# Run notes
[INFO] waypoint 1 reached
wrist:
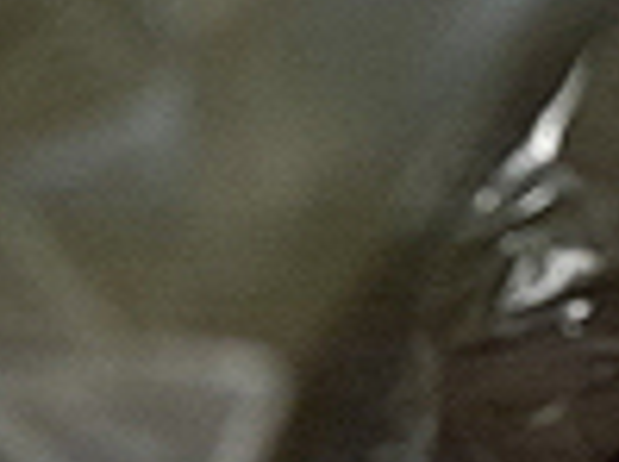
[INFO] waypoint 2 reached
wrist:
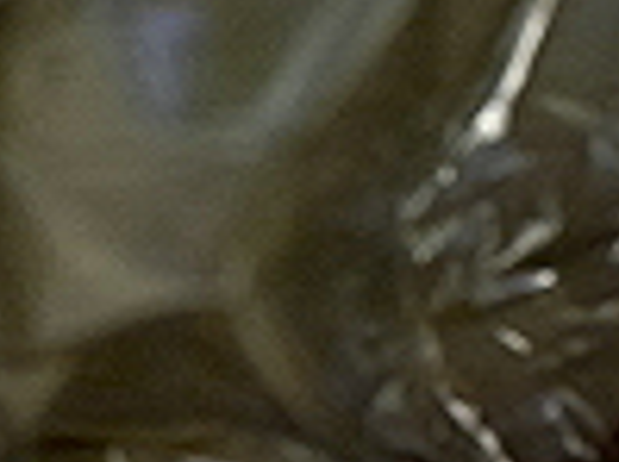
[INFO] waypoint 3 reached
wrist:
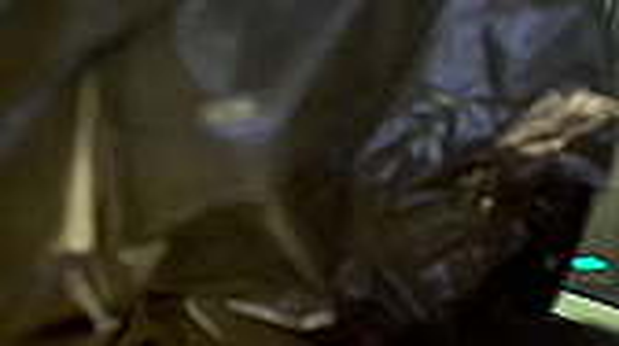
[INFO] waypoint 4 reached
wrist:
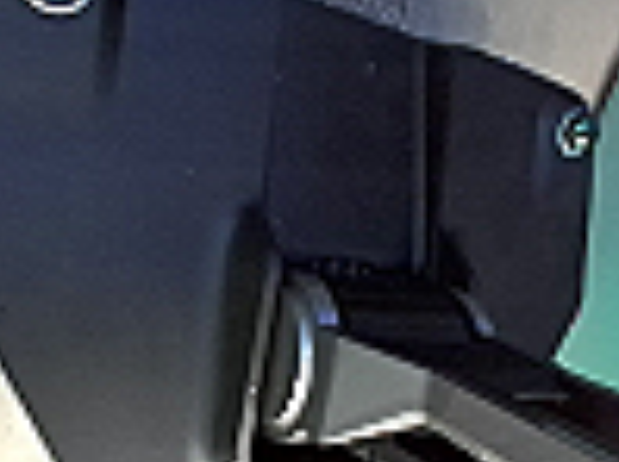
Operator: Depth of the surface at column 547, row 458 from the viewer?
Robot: 0.217 m
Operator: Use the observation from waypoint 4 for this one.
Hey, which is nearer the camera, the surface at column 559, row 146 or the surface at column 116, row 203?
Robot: the surface at column 116, row 203
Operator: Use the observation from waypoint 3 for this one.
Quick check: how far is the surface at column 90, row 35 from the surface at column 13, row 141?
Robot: 0.045 m
